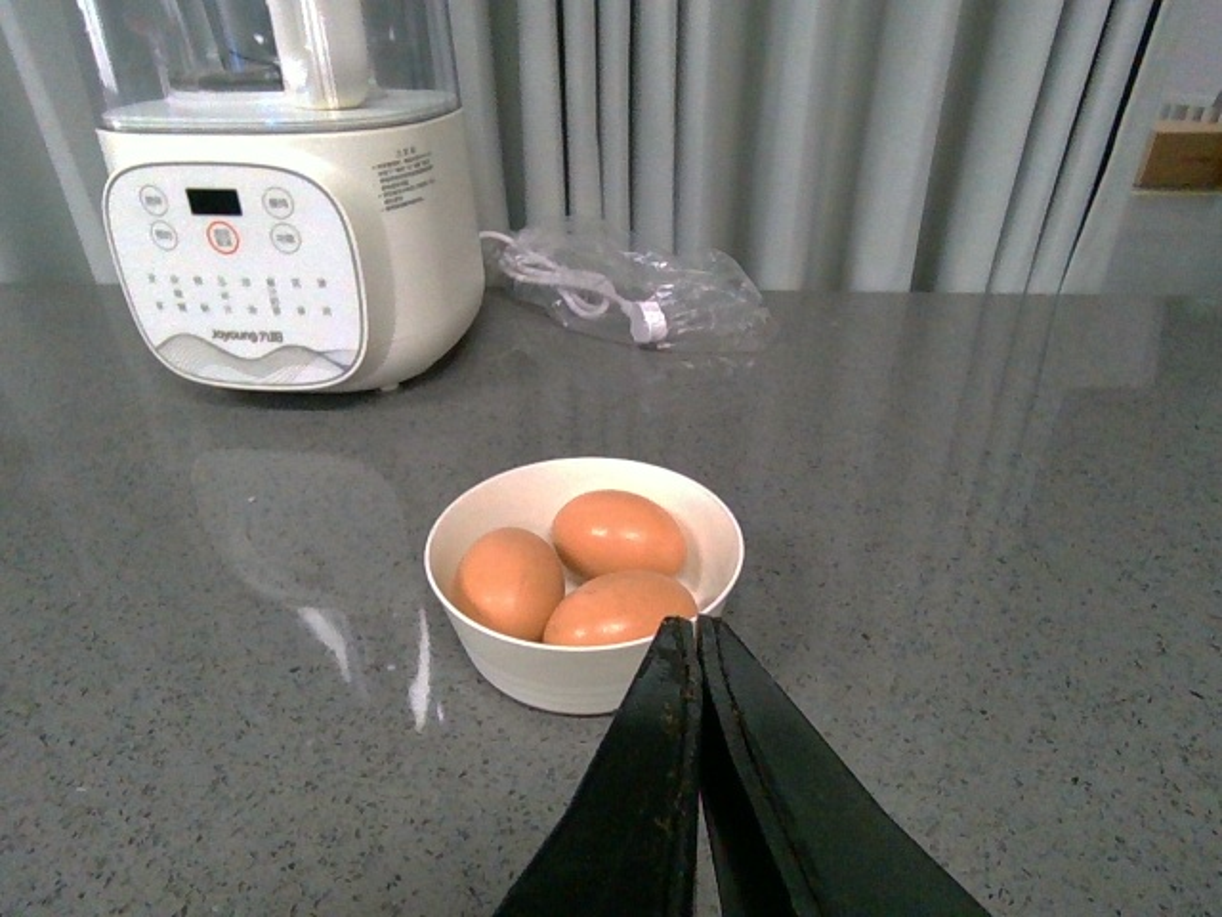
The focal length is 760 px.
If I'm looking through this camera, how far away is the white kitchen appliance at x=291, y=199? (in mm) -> 408 mm
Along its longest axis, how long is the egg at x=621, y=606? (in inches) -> 2.0 in
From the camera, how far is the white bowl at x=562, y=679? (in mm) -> 250 mm
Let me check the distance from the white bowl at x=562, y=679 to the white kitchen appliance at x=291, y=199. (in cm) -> 30.9 cm
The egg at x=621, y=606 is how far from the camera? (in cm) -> 25.9 cm
